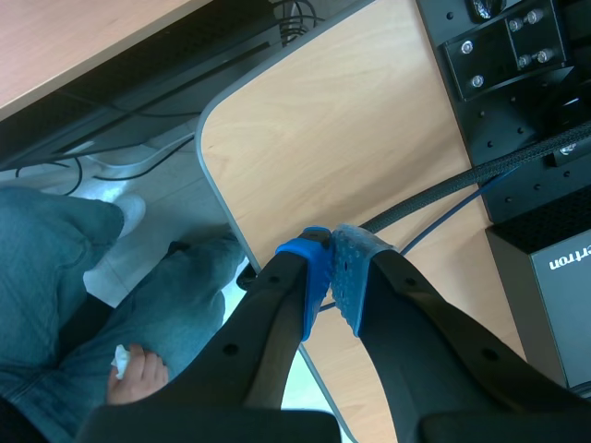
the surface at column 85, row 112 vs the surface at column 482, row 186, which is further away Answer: the surface at column 85, row 112
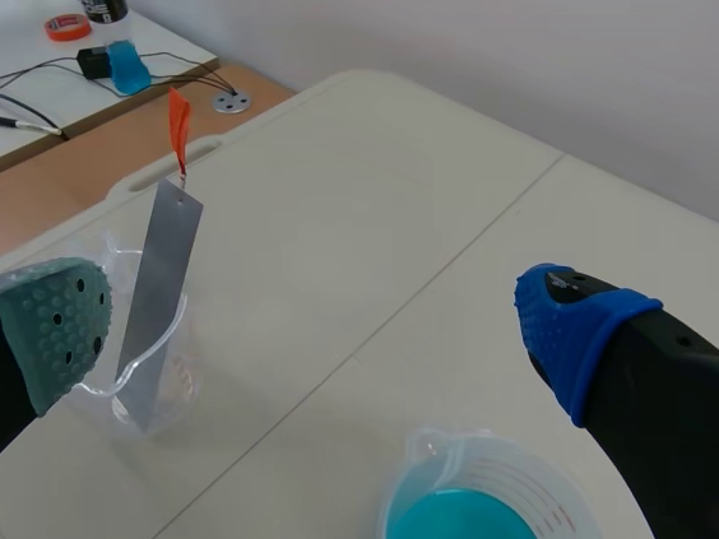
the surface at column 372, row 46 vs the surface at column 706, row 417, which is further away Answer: the surface at column 372, row 46
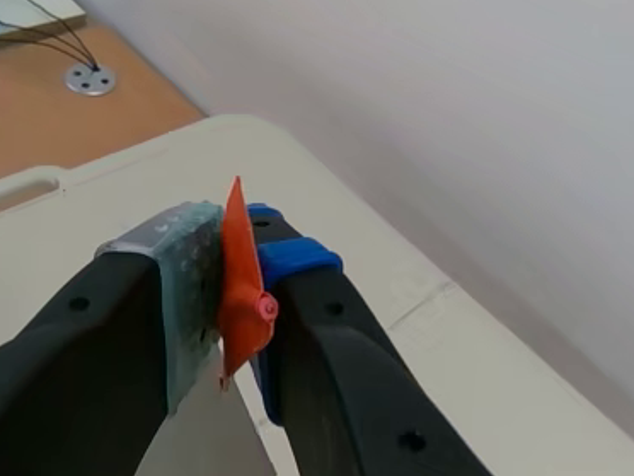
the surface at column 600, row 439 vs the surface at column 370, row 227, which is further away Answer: the surface at column 370, row 227
